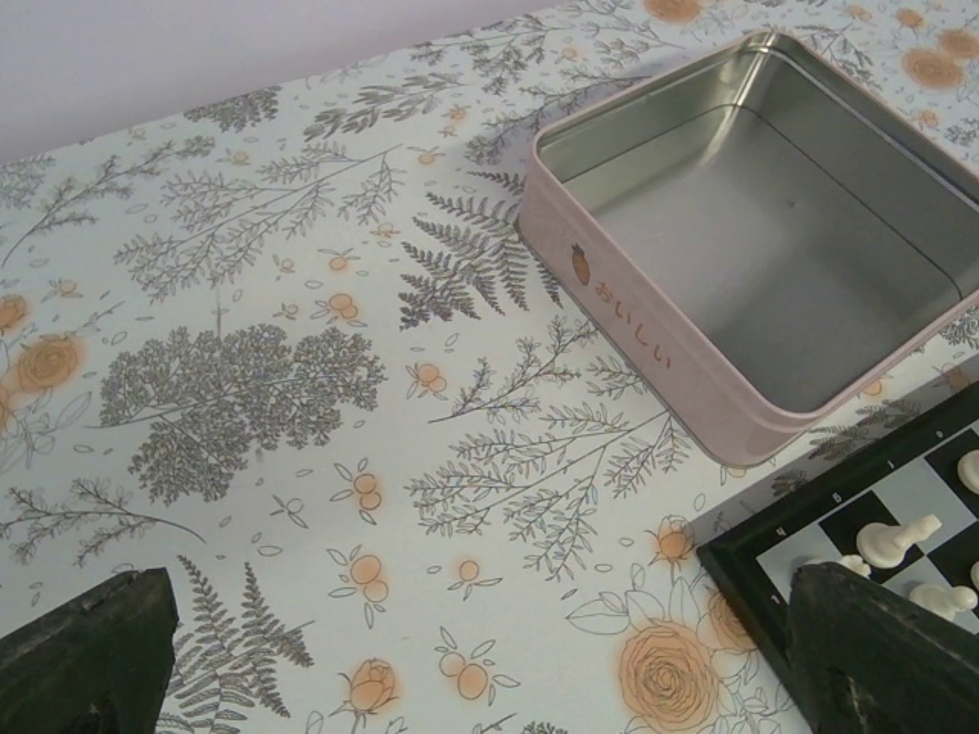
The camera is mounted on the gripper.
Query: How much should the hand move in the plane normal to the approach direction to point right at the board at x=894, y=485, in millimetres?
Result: 181 mm to the right, 96 mm down.
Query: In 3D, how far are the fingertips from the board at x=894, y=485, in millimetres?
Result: About 264 mm.
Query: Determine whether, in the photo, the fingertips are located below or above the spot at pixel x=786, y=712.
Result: Above.
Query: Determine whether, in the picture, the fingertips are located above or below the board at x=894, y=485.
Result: Below.
